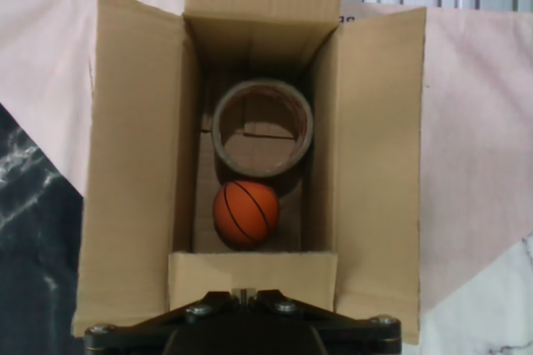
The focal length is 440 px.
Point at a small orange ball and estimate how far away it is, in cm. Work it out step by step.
Location: (247, 201)
Edge pixels: (213, 215), (278, 215)
Size in the image = 278 - 213 = 65 px
Real size ≈ 5.7 cm
Distance = focal length * real size / size in the image = 440 * 5.7 / 65 = 38.6 cm
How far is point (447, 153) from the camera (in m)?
0.446
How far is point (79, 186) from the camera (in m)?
0.430
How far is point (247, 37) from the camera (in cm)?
33.5
